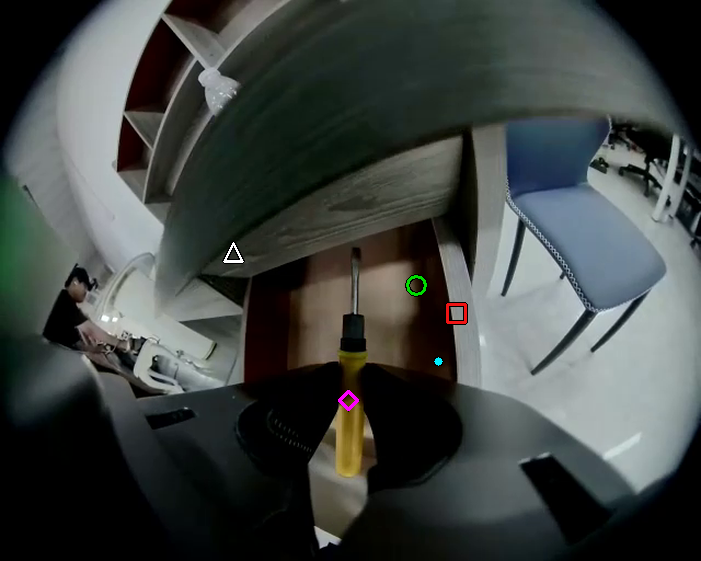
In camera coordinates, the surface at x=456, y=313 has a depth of 6.2 centimetres.
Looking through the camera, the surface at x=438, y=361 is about 9.8 centimetres away.
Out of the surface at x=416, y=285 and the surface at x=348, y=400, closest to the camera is the surface at x=348, y=400.
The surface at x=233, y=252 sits 9.8 centimetres from the camera.
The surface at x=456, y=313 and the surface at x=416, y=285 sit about 5.9 centimetres from each other.
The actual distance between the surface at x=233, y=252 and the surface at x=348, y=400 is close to 12.7 centimetres.
